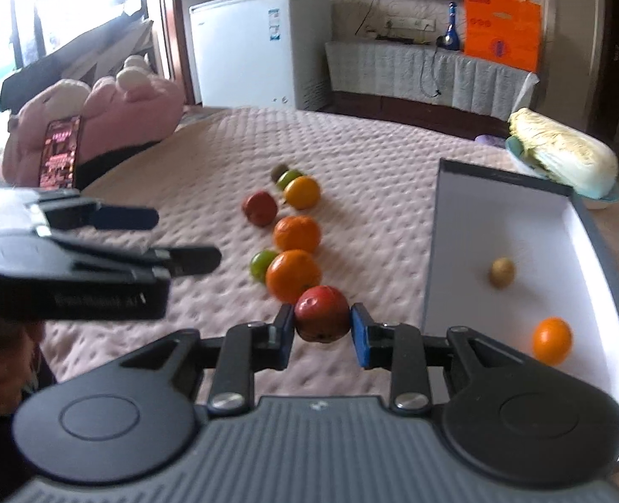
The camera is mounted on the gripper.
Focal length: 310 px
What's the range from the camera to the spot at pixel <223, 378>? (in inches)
2.6
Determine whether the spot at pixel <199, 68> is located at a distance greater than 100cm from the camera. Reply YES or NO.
YES
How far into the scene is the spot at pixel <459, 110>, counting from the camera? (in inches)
56.7
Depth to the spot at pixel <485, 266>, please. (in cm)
24.2
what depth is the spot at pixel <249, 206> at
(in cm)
29.6
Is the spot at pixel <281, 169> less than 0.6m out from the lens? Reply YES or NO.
YES
